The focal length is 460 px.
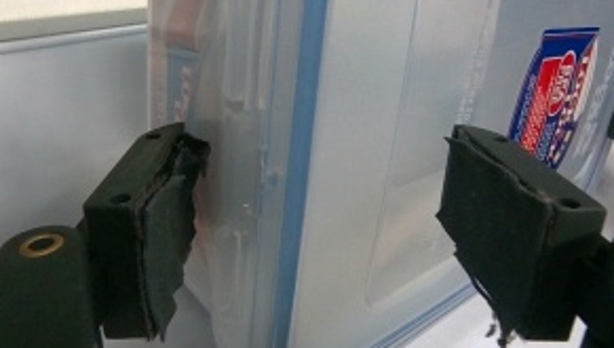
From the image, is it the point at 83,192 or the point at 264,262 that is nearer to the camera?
the point at 264,262

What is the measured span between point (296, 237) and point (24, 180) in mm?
99

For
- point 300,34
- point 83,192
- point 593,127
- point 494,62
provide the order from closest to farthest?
point 300,34
point 494,62
point 83,192
point 593,127

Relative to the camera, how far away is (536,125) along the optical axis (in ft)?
0.546

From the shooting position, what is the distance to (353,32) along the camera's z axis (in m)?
0.080

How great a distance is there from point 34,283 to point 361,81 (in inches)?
2.46

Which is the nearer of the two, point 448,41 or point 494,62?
point 448,41

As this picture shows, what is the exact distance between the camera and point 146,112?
0.172 metres

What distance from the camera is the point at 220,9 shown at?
0.083 metres

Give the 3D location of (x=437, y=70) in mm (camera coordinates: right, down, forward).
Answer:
(28, -23, 100)

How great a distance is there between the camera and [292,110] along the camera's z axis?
0.261 feet

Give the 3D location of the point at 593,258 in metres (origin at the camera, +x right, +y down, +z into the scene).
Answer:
(0.045, 0.013, 0.076)

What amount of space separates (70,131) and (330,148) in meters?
0.108

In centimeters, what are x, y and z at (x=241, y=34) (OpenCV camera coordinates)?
(-1.2, -2.5, 8.0)

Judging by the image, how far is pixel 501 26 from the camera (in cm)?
11.4

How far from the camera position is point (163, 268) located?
80 mm

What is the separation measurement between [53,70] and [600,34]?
0.201 metres

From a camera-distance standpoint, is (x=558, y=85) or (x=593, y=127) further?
(x=593, y=127)

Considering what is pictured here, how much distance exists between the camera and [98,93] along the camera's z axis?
166 millimetres

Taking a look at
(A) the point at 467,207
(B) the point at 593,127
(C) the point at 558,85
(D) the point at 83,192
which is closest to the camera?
(A) the point at 467,207

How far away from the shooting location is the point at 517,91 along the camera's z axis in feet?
0.464

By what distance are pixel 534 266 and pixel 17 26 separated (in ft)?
0.558
